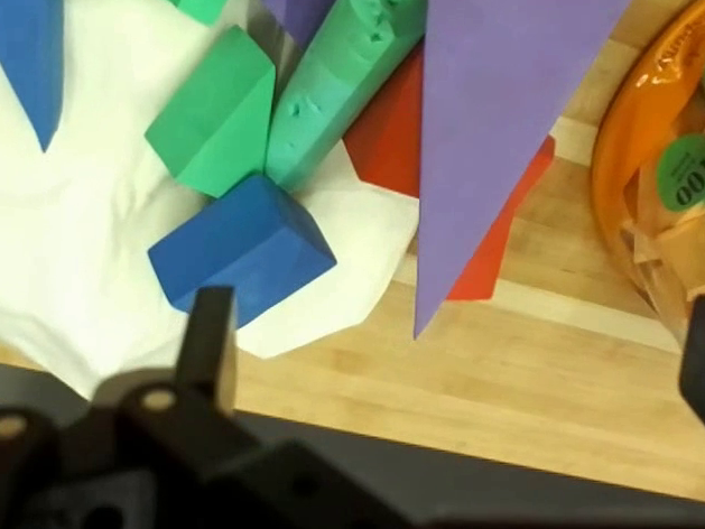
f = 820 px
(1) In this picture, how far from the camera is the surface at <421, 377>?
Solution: Roughly 0.659 m.
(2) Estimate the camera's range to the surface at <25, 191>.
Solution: I'd estimate 0.431 m.
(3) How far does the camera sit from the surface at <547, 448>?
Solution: The surface at <547, 448> sits about 0.747 m away.
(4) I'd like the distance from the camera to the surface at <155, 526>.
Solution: 0.115 m.
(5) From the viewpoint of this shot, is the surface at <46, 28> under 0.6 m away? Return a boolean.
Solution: true
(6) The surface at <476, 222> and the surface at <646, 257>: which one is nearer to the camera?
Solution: That's the surface at <476, 222>.
